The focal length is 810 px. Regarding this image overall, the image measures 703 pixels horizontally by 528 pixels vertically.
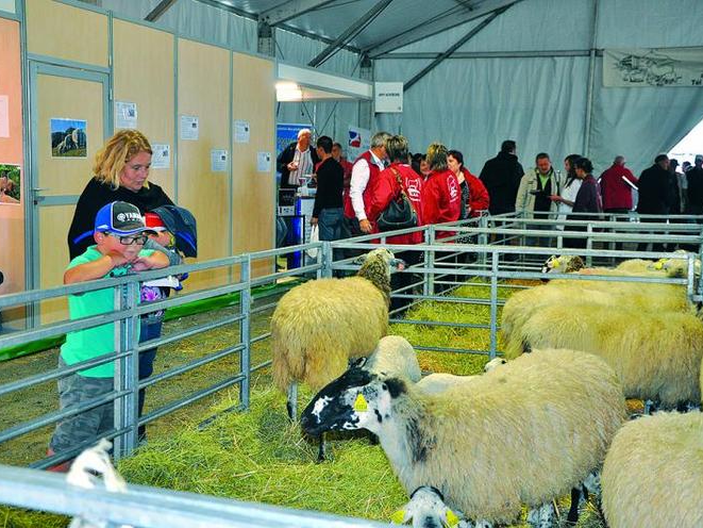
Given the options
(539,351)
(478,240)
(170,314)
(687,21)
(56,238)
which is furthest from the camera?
(687,21)

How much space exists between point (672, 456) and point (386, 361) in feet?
7.94

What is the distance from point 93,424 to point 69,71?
435cm

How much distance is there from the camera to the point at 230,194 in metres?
9.64

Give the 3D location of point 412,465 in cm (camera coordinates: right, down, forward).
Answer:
(25, 82, 330)

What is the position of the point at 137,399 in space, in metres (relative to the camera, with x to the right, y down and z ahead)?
(-1.03, 0.65, 3.87)

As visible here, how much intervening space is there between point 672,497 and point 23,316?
594 cm

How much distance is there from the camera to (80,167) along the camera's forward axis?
724cm

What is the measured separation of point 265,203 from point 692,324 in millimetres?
6601

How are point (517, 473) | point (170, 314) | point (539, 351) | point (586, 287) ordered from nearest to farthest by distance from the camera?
point (517, 473) < point (539, 351) < point (586, 287) < point (170, 314)

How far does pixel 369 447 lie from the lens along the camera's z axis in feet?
15.0

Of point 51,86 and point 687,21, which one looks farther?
point 687,21

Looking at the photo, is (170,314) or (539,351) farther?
(170,314)

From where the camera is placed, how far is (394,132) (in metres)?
18.9

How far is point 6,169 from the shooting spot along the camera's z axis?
22.2 ft

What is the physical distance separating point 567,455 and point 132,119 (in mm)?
5814

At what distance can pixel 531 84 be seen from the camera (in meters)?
17.8

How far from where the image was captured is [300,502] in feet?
12.6

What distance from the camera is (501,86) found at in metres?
18.1

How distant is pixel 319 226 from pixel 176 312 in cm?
211

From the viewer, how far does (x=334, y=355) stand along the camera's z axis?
4.65 meters

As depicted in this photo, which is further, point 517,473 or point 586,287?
point 586,287

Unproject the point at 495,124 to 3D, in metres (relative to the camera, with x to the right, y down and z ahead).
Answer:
(3.23, -3.15, 18.22)
